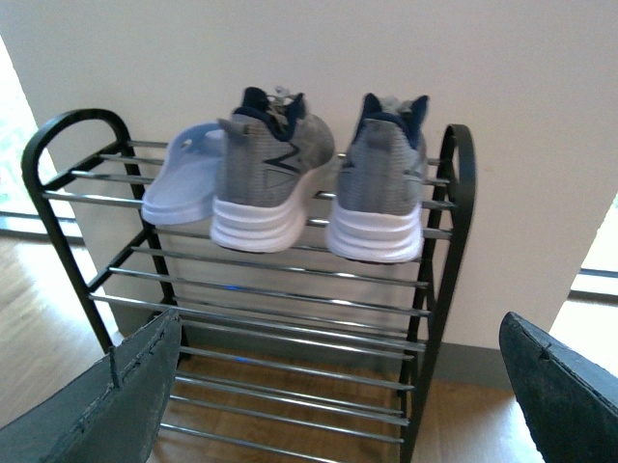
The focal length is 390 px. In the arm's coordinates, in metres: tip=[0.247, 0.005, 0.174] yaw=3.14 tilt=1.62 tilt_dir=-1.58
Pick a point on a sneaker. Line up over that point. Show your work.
Sneaker: at (280, 149)
Where the gripper would land: below the picture
Gap right in the picture ≈ -0.032 m
Gap up in the picture ≈ 0.247 m
Picture right, in the arm's axes = (cos(yaw), sin(yaw)) = (cos(3.14), sin(3.14)) = (-1.000, 0.002)
Picture up, in the arm's axes = (-sin(yaw), cos(yaw)) = (-0.002, -1.000)
Move = gap right · picture right + gap up · picture up = -0.032 · (-1.000, 0.002) + 0.247 · (-0.002, -1.000) = (0.032, -0.247) m
New position = tip + move = (0.247, 0.005) + (0.032, -0.247) = (0.279, -0.242) m
Length of the move = √(0.032² + (-0.247)²) = 0.249 m
Lined up before the move (within 0.02 m)? 0.249 ≥ 0.02, so no
